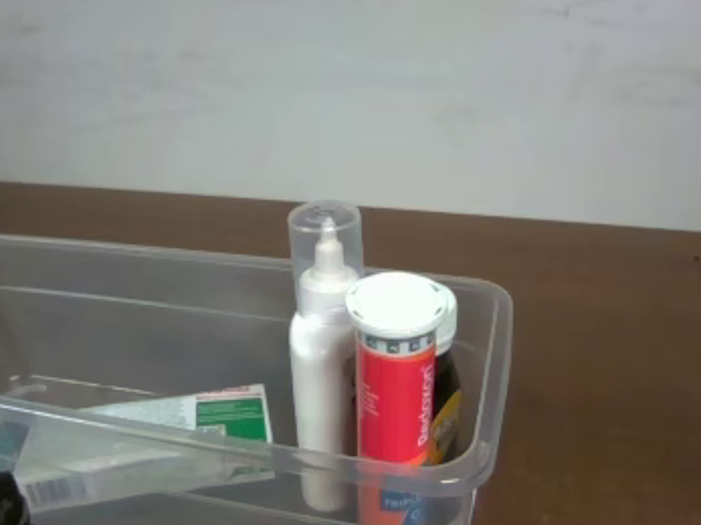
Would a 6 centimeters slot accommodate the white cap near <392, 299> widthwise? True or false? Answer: True.
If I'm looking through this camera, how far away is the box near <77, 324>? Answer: It's 39.2 centimeters away.
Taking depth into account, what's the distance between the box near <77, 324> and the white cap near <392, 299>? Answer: 24.6 centimeters or so.
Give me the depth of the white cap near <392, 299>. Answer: The camera is 22.1 centimeters from the white cap near <392, 299>.
